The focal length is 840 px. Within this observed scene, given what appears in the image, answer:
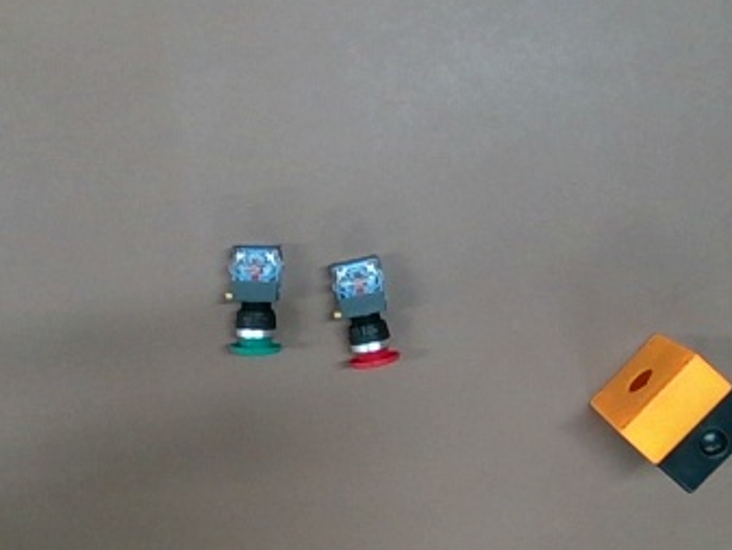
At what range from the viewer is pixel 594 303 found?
0.625m

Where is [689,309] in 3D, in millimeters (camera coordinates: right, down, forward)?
(235, 26, 627)

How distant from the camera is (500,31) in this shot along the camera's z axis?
59.6 cm

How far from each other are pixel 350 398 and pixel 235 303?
112mm

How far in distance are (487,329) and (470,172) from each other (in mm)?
115

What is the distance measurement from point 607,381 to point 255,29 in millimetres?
362

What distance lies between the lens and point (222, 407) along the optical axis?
62.9cm

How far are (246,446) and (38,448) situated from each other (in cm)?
16.1

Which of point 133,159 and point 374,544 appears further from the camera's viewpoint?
point 374,544

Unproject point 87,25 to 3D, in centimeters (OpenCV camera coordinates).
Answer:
(-19.8, -17.8, 58.8)

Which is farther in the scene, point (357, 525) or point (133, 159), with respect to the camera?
point (357, 525)

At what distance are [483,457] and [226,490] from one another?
0.197 metres

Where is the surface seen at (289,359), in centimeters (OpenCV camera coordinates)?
(-5.7, 6.3, 62.6)

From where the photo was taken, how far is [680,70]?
0.603 meters

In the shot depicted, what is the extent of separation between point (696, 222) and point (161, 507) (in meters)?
0.450

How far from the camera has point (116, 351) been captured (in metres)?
0.621

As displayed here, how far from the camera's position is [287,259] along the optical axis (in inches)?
24.24

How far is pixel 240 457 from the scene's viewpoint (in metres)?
0.635

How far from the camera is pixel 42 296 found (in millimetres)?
614

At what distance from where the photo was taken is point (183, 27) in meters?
0.590
